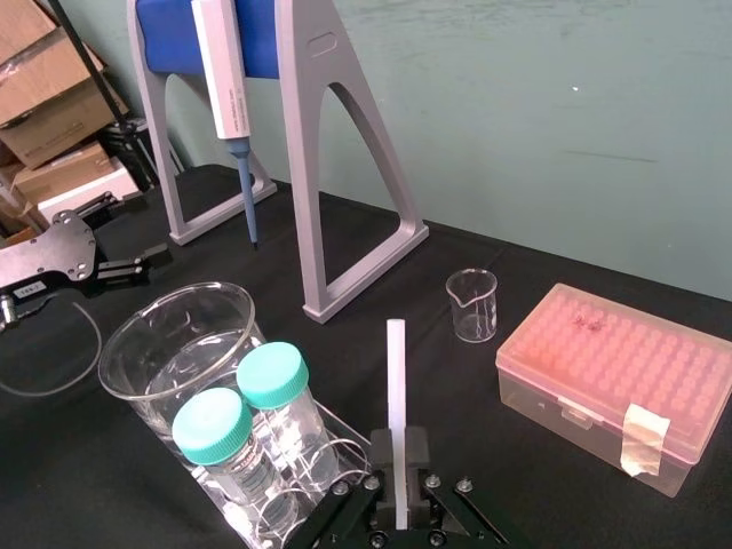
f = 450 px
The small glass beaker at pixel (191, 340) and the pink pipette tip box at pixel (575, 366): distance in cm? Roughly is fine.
25 cm

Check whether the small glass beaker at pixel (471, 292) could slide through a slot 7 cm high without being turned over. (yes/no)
yes

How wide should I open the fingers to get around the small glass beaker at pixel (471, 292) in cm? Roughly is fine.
3 cm

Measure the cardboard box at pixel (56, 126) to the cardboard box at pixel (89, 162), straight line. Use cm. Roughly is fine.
16 cm

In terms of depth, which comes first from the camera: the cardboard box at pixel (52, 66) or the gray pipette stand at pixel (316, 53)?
the gray pipette stand

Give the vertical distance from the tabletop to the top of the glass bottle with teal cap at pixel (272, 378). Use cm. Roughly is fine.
12 cm

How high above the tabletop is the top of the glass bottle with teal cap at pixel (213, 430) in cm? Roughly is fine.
12 cm

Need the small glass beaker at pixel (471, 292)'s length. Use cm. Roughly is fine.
6 cm

